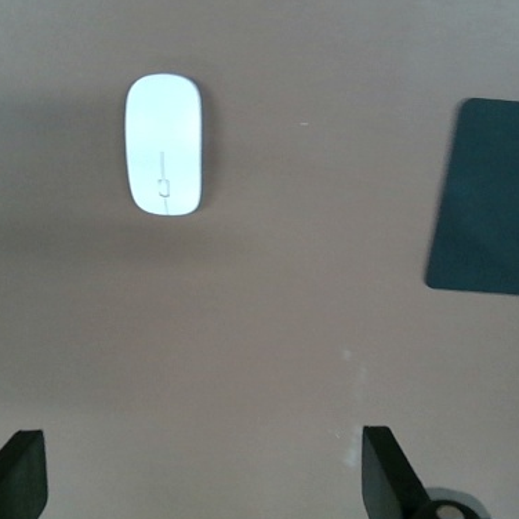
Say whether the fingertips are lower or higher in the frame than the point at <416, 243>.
lower
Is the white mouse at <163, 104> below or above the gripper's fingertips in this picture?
above
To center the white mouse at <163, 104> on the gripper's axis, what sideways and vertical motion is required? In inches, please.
left: 2 in and up: 6 in
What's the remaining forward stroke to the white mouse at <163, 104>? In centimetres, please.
around 26 cm
